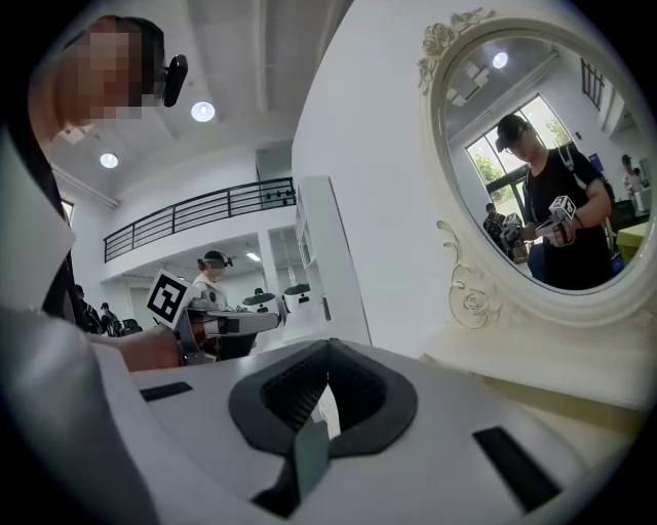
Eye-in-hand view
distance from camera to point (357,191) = 808 millimetres.
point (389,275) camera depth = 709 millimetres.
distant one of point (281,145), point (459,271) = Point (281,145).
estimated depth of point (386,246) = 685 millimetres.
